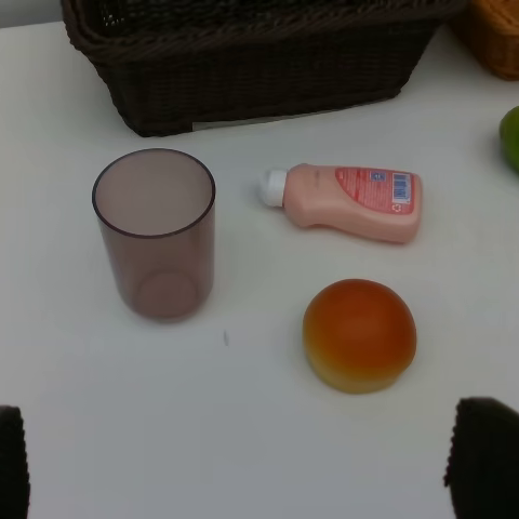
When the mauve cup and the pink bottle are compared, the object farther from the robot's fingertips is the pink bottle.
Horizontal move in the image needed to bring the pink bottle to the dark basket located at x=181, y=64: left.
Sliding the mauve cup over to the dark basket located at x=181, y=64 would move it in the image in this vertical direction: up.
